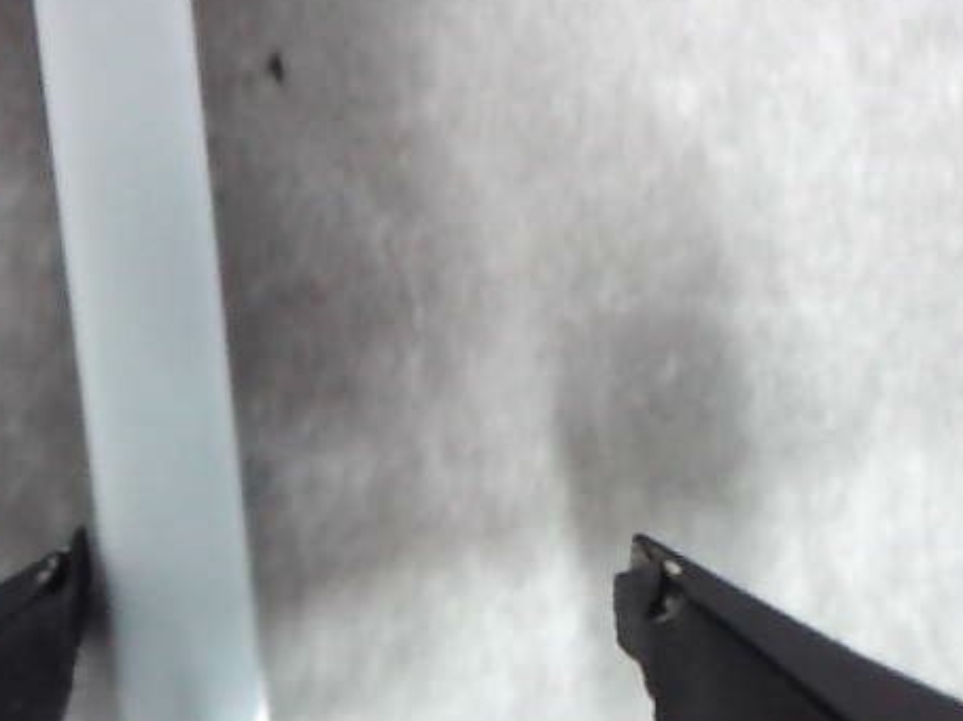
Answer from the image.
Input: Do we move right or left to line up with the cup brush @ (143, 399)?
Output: Left, that's it.
